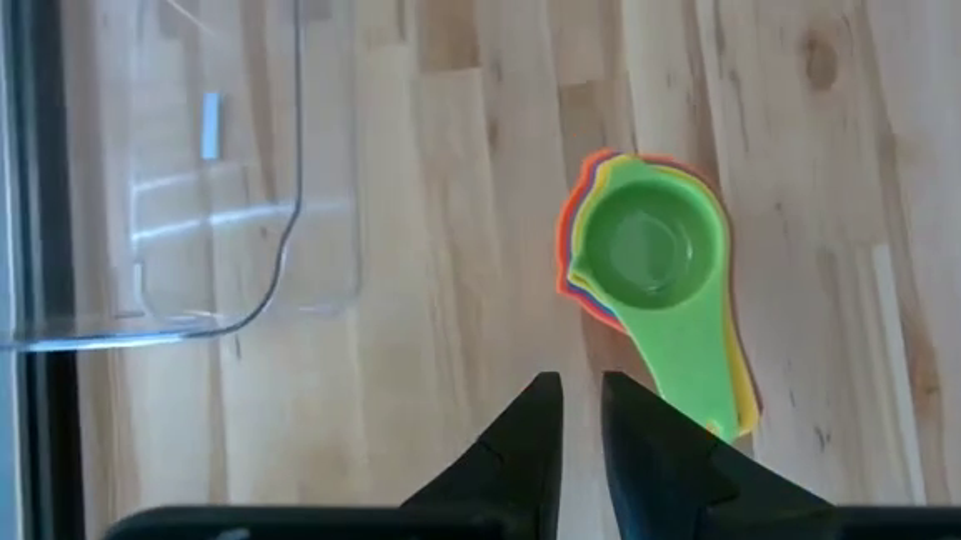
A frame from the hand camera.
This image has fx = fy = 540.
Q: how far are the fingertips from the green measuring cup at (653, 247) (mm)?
About 169 millimeters.

